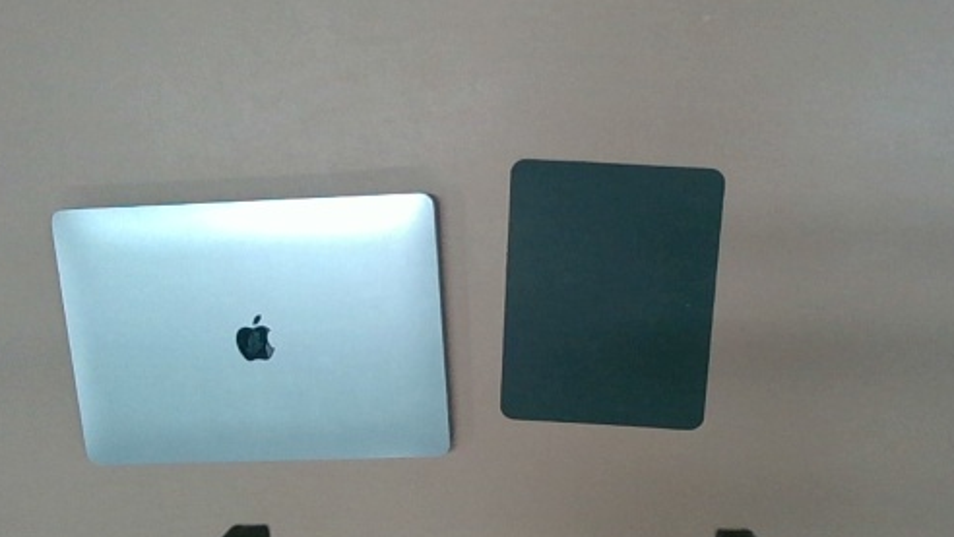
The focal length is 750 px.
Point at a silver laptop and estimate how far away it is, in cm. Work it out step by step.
Location: (243, 328)
Edges: (69, 341), (441, 323)
Size in pixels = √((441 - 69)² + (341 - 323)²) = 372 px
Physical size ≈ 30.4 cm
Distance from the camera = focal length × physical size / size in pixels = 750 × 30.4 / 372 = 61.3 cm
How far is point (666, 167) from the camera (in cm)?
57.7
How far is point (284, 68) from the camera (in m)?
0.573
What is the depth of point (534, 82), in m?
0.570
